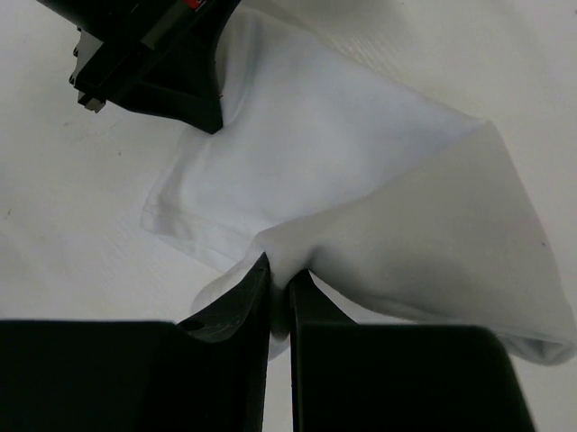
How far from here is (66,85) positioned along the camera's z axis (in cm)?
27.4

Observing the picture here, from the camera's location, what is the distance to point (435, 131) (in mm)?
235

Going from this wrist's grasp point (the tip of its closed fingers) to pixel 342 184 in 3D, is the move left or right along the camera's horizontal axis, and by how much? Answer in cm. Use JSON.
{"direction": "right", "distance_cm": 3.8}

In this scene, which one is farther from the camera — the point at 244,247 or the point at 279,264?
the point at 244,247

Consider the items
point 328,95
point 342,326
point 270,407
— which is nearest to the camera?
point 342,326

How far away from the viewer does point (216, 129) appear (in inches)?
9.96

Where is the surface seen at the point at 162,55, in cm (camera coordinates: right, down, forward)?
(-6.3, -7.4, 16.4)

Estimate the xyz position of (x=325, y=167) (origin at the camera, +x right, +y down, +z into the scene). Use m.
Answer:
(0.020, -0.033, 0.253)

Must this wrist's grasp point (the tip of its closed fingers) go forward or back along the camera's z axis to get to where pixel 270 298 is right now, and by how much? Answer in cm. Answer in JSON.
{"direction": "back", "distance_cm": 4.3}

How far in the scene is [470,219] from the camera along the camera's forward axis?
24.1 centimetres

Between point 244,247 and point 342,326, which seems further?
point 244,247

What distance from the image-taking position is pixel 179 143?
10.66 inches

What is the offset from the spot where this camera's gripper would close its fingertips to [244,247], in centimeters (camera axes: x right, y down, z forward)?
(-3.4, 0.7, 12.4)

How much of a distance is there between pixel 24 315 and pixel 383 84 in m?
0.378

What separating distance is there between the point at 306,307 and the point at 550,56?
9.54 inches

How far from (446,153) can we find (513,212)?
0.209 feet

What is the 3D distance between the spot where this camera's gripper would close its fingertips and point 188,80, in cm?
12.4

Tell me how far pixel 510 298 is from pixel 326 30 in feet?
0.731

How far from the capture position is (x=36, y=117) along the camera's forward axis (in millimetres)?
284

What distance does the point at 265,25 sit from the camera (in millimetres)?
242

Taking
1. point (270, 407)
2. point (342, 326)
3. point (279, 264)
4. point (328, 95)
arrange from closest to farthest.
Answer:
point (342, 326), point (270, 407), point (279, 264), point (328, 95)

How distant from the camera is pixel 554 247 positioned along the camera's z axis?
24.8 centimetres

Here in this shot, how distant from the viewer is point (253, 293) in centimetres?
9.6

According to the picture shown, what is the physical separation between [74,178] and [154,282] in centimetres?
10.9

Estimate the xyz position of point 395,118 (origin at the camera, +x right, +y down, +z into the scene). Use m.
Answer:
(0.066, -0.064, 0.236)

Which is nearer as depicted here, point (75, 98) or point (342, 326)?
point (342, 326)

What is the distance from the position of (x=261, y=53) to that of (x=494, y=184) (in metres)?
0.185
